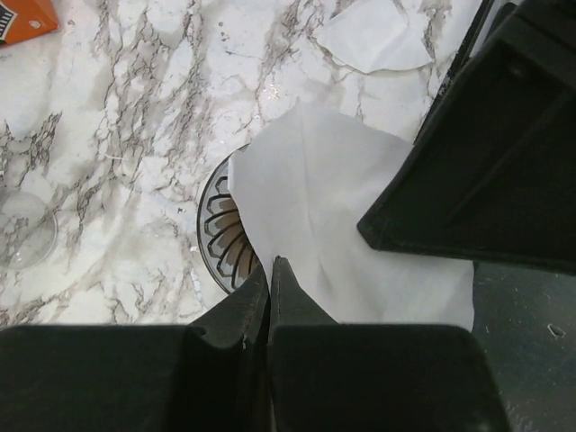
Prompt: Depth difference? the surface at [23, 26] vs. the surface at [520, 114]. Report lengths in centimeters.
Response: 28.0

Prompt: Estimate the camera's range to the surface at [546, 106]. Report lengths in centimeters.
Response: 8.3

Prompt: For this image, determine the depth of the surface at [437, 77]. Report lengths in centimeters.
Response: 44.8

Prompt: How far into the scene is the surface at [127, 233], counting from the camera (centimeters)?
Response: 39.3

